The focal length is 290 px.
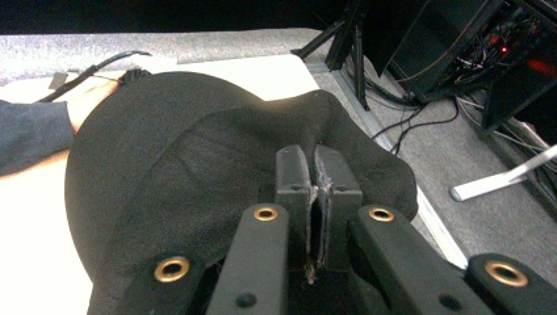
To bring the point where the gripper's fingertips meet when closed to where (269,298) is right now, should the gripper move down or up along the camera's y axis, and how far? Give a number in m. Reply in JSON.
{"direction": "down", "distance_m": 0.017}

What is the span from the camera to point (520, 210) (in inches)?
53.87

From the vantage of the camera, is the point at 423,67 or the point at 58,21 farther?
the point at 423,67

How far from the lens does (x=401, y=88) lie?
1696 millimetres

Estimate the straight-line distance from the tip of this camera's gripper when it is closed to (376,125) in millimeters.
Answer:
1477

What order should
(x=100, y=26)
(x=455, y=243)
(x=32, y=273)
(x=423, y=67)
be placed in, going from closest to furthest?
1. (x=32, y=273)
2. (x=455, y=243)
3. (x=100, y=26)
4. (x=423, y=67)

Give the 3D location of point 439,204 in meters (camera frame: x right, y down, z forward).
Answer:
(0.736, 0.214, 1.296)

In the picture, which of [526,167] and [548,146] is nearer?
[526,167]

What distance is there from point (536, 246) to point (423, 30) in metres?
1.111

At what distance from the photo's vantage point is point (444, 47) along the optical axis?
1280mm

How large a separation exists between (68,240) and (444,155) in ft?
5.209

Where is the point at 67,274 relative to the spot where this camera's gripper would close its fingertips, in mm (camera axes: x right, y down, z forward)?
(-282, 147, 256)

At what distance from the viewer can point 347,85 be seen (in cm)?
161.6

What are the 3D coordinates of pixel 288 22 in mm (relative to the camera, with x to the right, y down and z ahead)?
(59, -767, 1627)

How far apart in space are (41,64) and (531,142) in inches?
100.99

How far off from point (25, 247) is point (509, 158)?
200.3 cm

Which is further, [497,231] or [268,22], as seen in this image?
[268,22]

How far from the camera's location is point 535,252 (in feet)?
4.098

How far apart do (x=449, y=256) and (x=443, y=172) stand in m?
0.433

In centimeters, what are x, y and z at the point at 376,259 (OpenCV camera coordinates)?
(2.1, 2.2, 6.2)

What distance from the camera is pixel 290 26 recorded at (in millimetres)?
1655

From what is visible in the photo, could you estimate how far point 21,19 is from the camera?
3.816 ft

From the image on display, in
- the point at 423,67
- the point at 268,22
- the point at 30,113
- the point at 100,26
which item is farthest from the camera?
the point at 268,22

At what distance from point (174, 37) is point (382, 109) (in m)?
1.168

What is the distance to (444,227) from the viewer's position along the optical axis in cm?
122.5

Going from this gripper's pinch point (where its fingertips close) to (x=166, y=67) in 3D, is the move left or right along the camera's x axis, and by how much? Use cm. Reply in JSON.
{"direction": "left", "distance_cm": 18.0}

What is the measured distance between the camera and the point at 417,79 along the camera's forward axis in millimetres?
1507
